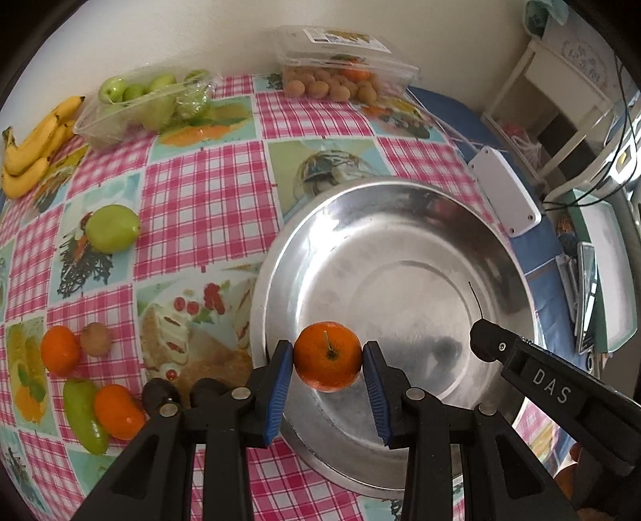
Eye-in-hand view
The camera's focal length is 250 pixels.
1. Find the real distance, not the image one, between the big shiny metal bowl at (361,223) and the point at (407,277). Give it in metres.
roughly 0.056 m
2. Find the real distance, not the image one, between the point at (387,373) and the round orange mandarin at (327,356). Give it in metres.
roughly 0.031 m
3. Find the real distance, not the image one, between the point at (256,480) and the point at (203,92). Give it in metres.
roughly 0.349 m
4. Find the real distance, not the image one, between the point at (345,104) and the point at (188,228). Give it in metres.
roughly 0.260 m
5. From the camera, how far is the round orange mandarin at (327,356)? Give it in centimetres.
roughly 10.9 cm
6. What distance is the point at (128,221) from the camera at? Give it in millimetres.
roughly 136 mm
